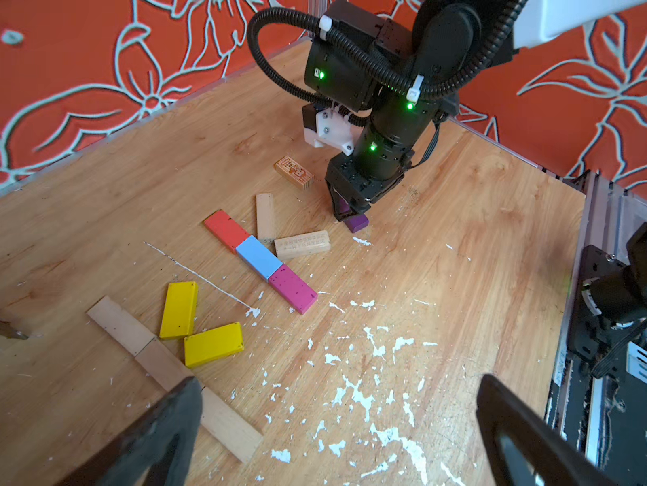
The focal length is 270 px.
What forward advance puts the fingertips level with the pink block at (284, 280) (millimetres)? Roughly is fine.
It's 221 millimeters.
What forward advance puts the fingertips level with the yellow block at (217, 343) (millimetres)? Roughly is fine.
It's 154 millimeters.
Horizontal alignment with the pink block at (284, 280) requires moving which way, left or right?
Left for the pink block at (284, 280).
Give the horizontal offset in the image from the fingertips to the yellow block at (217, 343). (Unit: millimetres) Roughly is fine.
That's 134 millimeters to the left.
